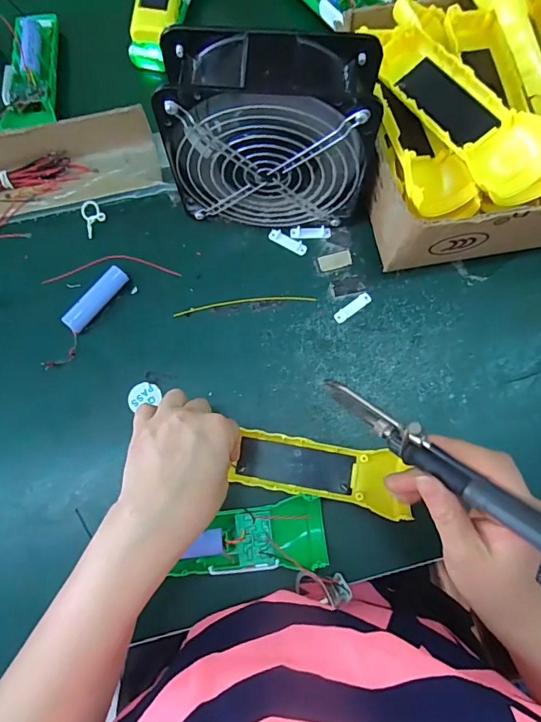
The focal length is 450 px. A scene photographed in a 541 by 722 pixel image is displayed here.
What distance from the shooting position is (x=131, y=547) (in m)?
0.246

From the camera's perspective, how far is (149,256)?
41.6cm

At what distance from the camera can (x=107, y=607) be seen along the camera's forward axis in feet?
0.787

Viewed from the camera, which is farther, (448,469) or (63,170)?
(63,170)

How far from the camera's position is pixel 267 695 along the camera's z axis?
215 mm

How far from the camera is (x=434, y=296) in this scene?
16.03 inches

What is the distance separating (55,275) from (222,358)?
174 millimetres

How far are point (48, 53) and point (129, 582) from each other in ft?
1.713

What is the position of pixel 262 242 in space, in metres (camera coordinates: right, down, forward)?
(-0.007, -0.110, 0.421)

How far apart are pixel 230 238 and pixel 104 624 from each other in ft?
1.041

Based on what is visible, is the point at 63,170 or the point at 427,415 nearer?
the point at 427,415

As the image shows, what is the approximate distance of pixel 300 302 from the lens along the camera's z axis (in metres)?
0.406

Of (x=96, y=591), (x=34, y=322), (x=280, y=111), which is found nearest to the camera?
(x=96, y=591)

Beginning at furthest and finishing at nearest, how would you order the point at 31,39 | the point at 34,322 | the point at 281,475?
the point at 31,39 > the point at 34,322 > the point at 281,475

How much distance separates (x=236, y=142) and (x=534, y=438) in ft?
1.102

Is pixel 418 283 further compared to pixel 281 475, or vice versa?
pixel 418 283

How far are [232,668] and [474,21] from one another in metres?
0.501

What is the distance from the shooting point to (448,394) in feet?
1.262

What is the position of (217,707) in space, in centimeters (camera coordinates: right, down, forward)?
(-2.5, 16.6, 21.7)

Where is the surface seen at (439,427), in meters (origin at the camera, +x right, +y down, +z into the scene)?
(0.142, 0.056, 0.380)

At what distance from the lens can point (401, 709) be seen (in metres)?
0.201

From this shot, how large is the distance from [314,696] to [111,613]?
4.38 inches

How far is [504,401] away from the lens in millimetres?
382
